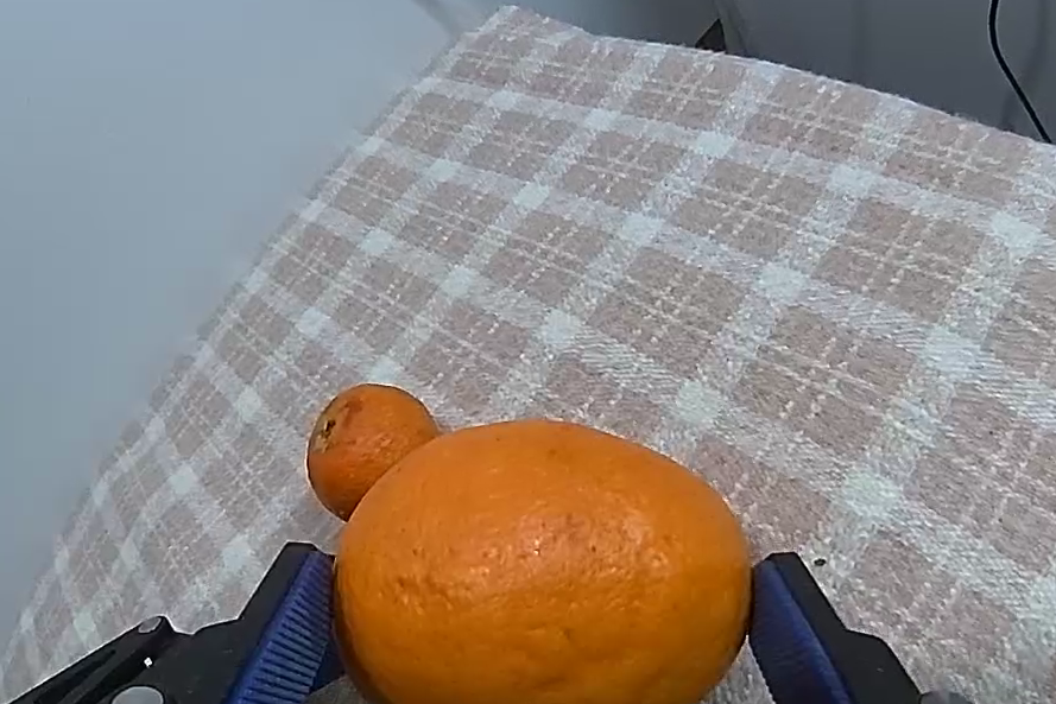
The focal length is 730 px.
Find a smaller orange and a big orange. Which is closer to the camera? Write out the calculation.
Smaller orange: at (365, 429), depth ≈ 18.2 cm
Big orange: at (530, 574), depth ≈ 9.8 cm
Comparison: 9.8 < 18.2
Closer: big orange
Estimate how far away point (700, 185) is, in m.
0.21
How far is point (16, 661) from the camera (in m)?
0.26
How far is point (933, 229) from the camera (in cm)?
16.3
